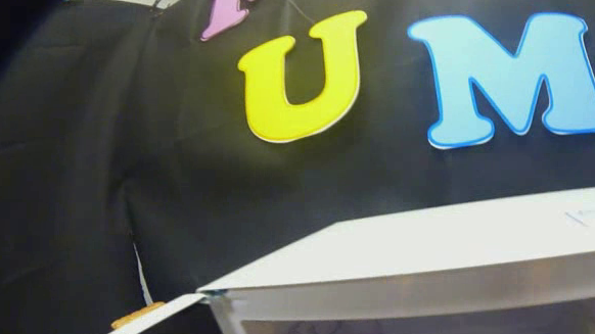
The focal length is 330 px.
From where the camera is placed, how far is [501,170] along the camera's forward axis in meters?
0.493

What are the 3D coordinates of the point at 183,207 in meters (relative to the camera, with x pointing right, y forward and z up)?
(-0.293, 0.812, -0.092)

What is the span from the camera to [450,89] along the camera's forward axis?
0.551 m

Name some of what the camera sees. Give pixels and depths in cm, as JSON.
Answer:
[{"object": "microwave", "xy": [517, 284], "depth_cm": 10.8}]

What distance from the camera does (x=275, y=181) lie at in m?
0.703

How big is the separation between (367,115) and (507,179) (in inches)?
11.40

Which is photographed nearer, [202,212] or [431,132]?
[431,132]

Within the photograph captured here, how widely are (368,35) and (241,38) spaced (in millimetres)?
354

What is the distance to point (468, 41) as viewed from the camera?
0.544m

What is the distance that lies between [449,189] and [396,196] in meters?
0.097

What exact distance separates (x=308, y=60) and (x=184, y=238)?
0.539m

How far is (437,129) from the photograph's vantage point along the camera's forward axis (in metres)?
0.556

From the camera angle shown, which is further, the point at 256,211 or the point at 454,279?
the point at 256,211

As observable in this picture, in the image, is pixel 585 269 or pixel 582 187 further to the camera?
pixel 582 187

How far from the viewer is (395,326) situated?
15.45 inches

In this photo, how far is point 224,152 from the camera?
77.4cm

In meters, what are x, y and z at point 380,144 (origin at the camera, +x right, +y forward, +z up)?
(0.149, 0.605, 0.048)

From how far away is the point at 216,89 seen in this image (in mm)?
825
